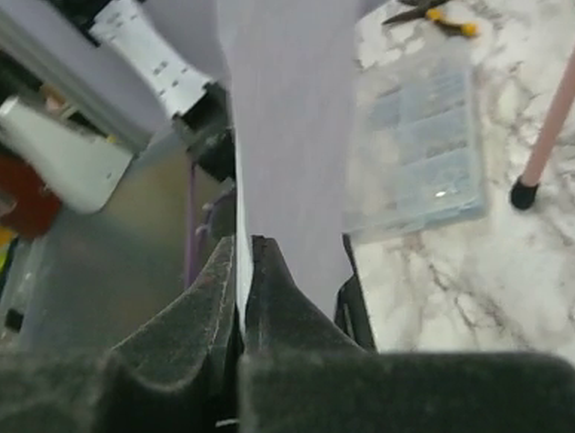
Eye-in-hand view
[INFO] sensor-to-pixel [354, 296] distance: 0.54 m
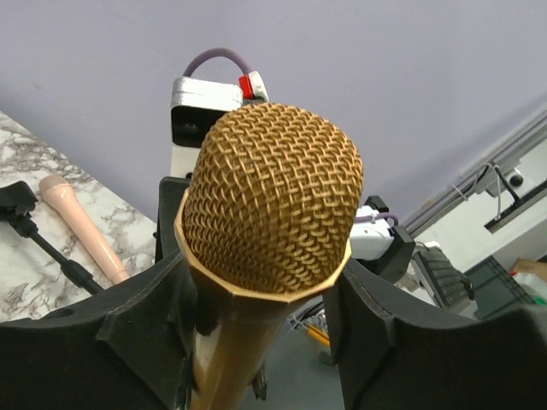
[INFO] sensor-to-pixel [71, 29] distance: 0.62 m
